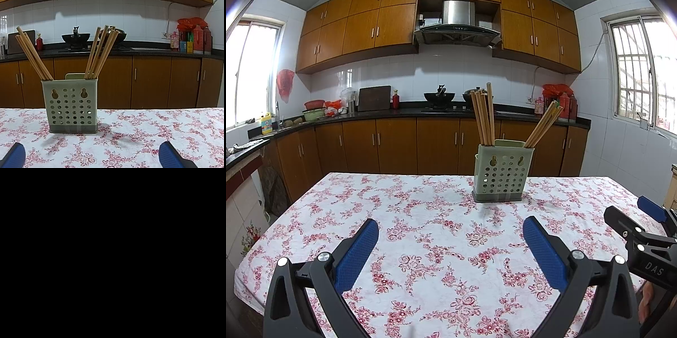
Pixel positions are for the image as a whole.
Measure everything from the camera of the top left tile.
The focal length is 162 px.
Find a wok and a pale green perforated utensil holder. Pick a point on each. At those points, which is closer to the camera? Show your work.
Wok: pixel (75, 37), depth ≈ 155.9 cm
Pale green perforated utensil holder: pixel (71, 109), depth ≈ 39.1 cm
Compare the depths: 39.1 < 155.9
Answer: pale green perforated utensil holder
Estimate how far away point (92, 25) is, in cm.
188.9
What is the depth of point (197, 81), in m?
1.501
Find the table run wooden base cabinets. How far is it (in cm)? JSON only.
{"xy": [151, 80], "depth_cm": 153.6}
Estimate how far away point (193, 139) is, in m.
0.354
